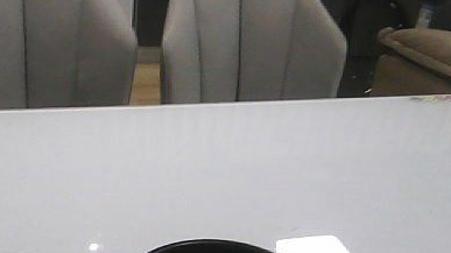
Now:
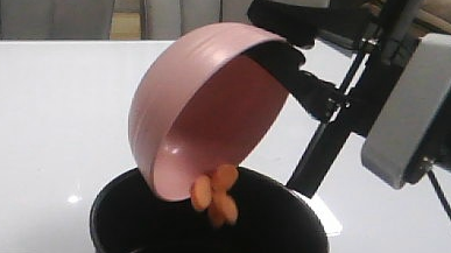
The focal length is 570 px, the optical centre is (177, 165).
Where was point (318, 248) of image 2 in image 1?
out of view
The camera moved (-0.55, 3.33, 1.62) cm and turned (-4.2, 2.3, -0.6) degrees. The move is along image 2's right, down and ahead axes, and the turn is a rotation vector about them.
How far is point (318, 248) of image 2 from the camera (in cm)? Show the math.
Match in image 1: out of view, so can't triangulate
Depth ≈ 39.9 cm
